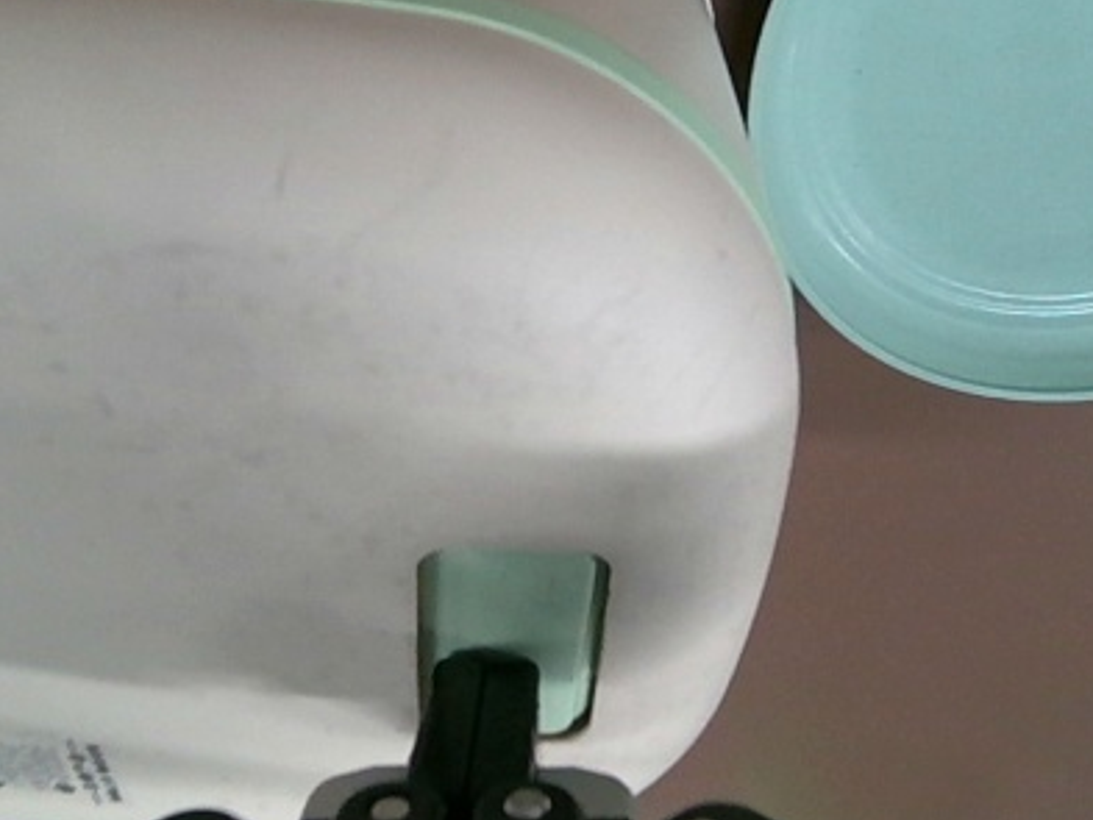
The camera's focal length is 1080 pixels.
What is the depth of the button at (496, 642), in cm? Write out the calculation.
True span ≈ 2.5 cm
Edge pixels: (418, 639), (598, 646)
Apparent span = √((598 − 418)² + (646 − 639)²) = 180 px
Distance = focal length × true span / apparent span = 1080 × 2.5 / 180 = 15.0 cm
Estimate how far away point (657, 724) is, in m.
0.168
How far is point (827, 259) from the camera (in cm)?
31.1
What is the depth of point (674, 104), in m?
0.135
